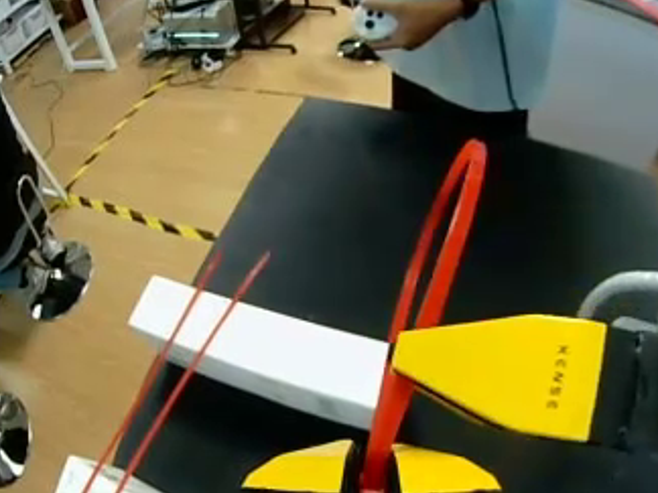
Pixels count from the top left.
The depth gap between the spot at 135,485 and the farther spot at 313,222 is 24.6 cm.
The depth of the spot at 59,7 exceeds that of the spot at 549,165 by 255.0 cm.
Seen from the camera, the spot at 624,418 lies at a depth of 6.9 cm.
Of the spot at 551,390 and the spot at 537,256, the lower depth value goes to the spot at 551,390.
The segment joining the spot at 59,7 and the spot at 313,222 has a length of 443.6 cm.
